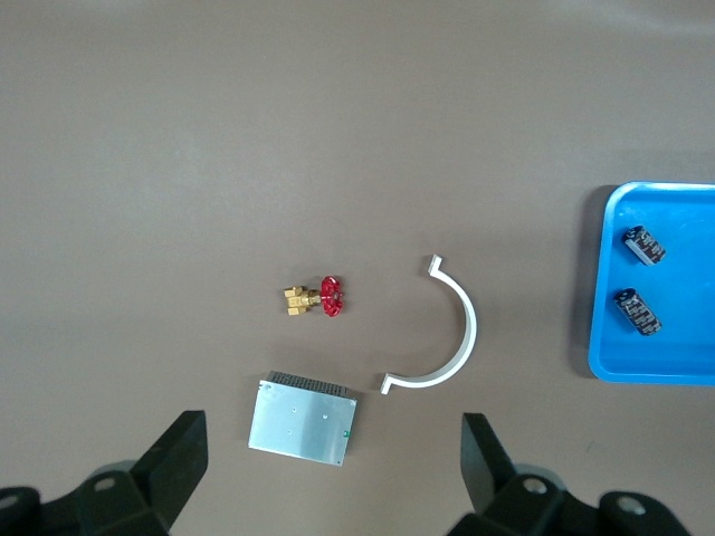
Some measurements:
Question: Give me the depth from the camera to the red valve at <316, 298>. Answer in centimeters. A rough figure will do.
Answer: 56cm

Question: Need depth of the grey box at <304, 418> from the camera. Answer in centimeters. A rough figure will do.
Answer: 57cm

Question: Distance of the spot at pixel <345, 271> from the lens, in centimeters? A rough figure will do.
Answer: 58cm

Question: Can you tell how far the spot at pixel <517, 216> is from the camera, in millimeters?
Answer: 569mm

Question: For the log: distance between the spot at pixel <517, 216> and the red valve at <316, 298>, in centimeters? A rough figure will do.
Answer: 29cm

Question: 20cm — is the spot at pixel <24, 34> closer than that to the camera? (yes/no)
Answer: no

